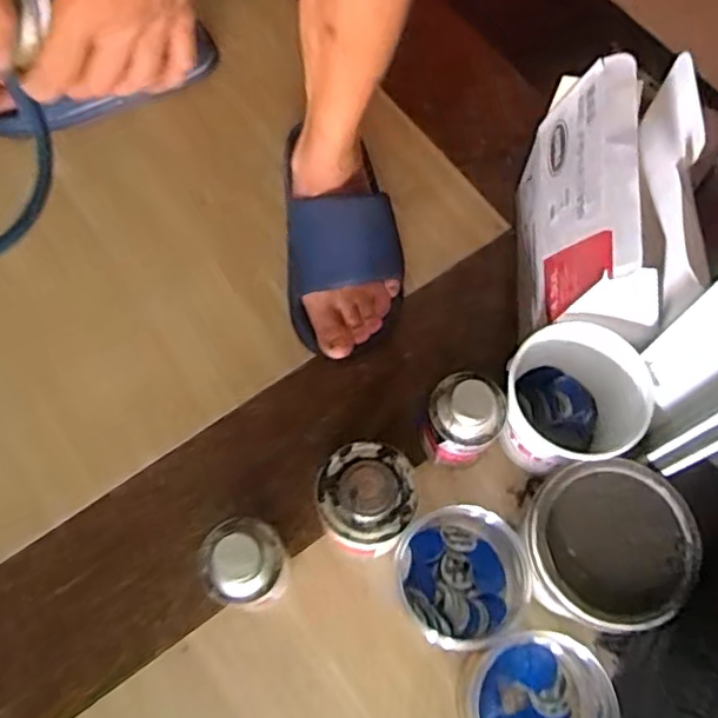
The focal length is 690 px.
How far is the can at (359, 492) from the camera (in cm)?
58.8
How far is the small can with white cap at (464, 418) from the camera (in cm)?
62.0
